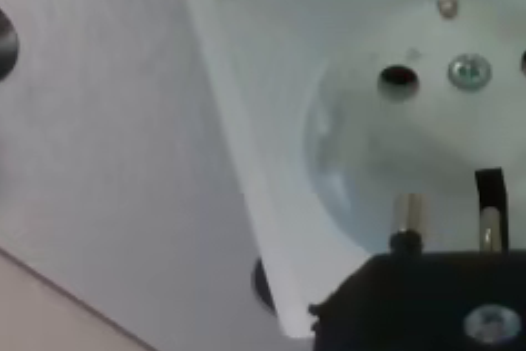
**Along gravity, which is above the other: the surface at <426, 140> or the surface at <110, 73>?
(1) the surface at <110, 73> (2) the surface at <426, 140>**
(2)

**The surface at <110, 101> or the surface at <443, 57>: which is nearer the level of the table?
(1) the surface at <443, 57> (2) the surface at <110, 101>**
(2)

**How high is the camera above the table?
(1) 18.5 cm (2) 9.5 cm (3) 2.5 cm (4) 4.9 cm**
(1)

